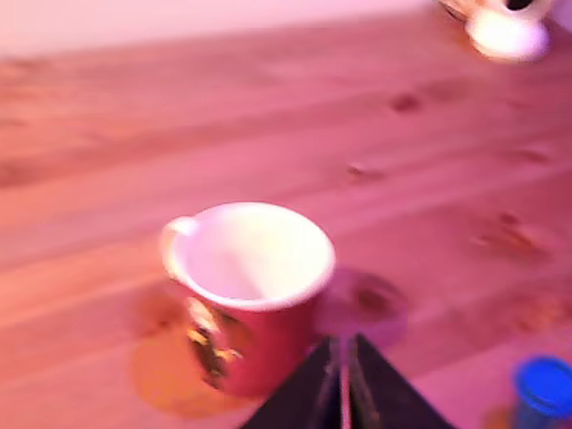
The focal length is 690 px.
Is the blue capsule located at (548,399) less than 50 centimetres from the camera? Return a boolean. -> True
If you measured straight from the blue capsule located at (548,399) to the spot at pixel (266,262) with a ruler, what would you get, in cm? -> Best guess: 17.1 centimetres.
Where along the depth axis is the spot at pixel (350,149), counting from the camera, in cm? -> The depth is 60.3 centimetres.
